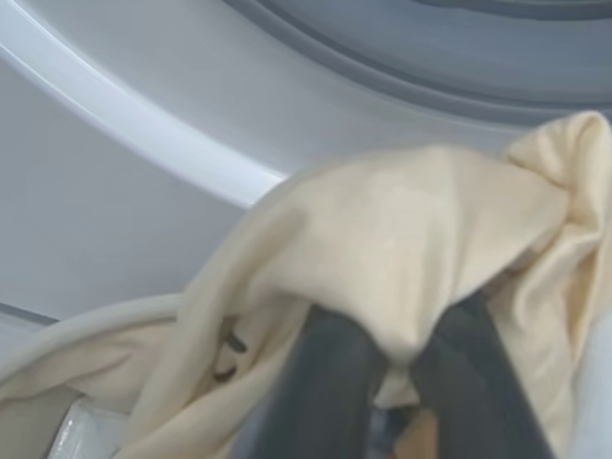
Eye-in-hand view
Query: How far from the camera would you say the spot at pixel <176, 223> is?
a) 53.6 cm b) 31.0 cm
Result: b
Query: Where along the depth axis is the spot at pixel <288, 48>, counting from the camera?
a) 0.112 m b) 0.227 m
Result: b
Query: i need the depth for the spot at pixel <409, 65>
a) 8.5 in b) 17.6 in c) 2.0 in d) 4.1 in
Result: a
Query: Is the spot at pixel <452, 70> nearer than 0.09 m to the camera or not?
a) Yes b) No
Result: b
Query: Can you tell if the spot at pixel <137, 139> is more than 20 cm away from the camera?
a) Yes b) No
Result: a
